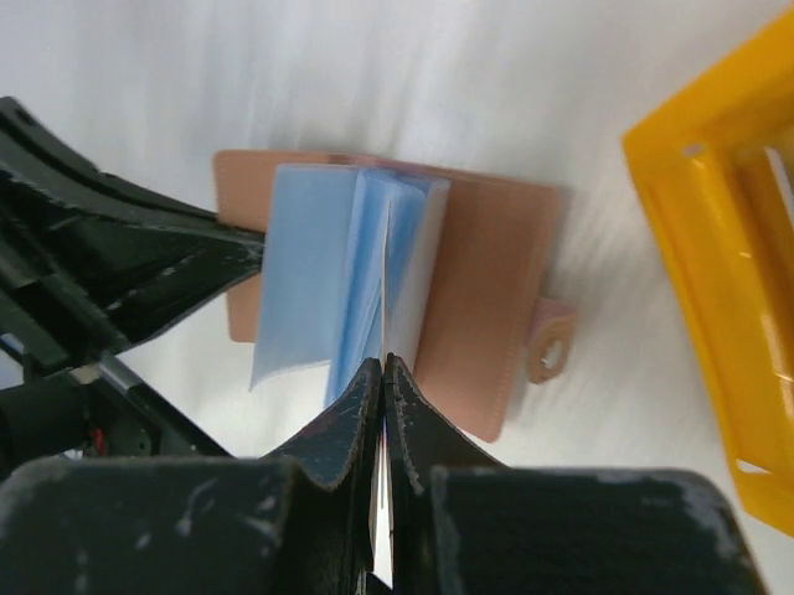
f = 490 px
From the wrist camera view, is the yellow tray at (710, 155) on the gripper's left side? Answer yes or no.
No
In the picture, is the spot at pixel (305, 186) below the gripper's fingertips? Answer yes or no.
No
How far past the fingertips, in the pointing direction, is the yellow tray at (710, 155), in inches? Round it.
1 inch
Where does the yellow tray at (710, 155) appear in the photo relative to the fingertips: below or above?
Above
